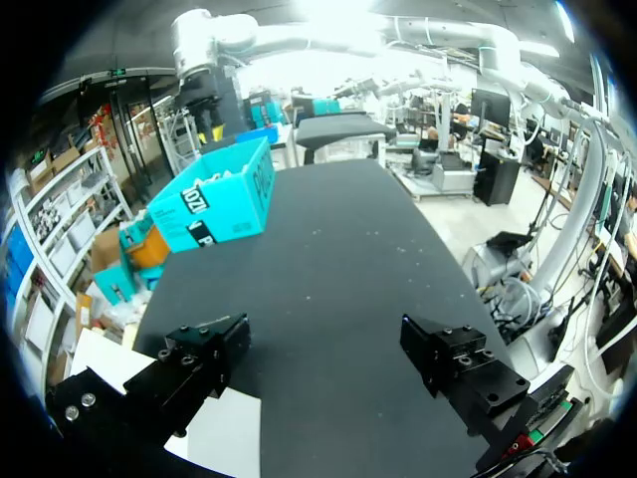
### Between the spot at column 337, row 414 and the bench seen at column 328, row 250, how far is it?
Roughly 0.297 m.

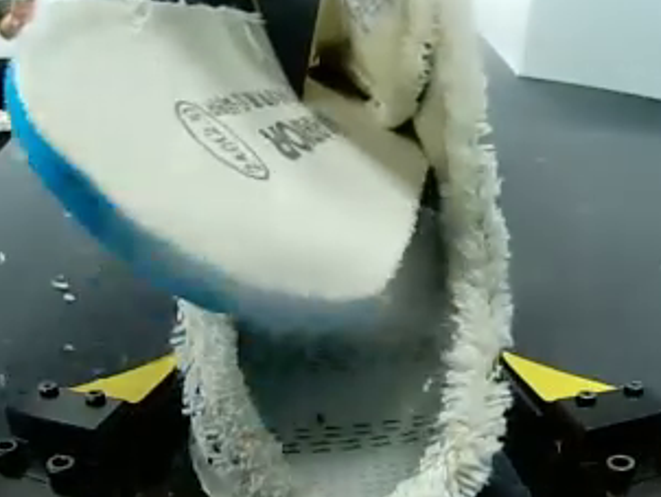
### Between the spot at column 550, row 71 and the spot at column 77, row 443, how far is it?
Roughly 0.396 m.

